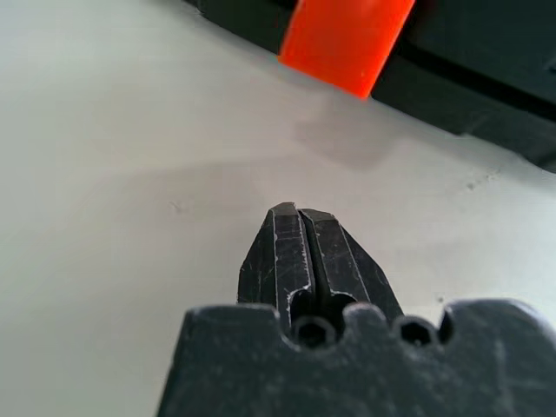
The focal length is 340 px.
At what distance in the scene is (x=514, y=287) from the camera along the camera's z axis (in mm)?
118

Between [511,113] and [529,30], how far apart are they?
0.026 m

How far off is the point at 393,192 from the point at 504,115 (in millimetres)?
42

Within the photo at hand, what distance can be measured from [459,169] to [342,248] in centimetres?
8.4

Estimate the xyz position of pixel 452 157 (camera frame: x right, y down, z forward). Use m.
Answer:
(0.068, -0.018, 0.133)

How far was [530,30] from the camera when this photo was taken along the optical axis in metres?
0.092

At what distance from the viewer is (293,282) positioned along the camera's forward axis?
0.210ft

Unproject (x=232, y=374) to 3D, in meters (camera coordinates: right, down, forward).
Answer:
(-0.005, 0.019, 0.038)

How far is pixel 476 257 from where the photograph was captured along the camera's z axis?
12.0 centimetres

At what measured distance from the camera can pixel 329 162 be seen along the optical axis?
0.126m

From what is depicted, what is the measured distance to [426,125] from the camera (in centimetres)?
13.6

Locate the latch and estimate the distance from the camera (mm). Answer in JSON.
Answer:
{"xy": [347, 43], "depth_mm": 87}

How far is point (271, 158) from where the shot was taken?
12.5 cm

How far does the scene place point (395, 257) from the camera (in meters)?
0.115

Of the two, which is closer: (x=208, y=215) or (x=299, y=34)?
(x=299, y=34)

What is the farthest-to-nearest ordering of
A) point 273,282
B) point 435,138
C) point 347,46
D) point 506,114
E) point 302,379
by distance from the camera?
point 435,138, point 506,114, point 347,46, point 273,282, point 302,379

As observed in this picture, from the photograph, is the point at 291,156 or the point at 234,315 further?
the point at 291,156
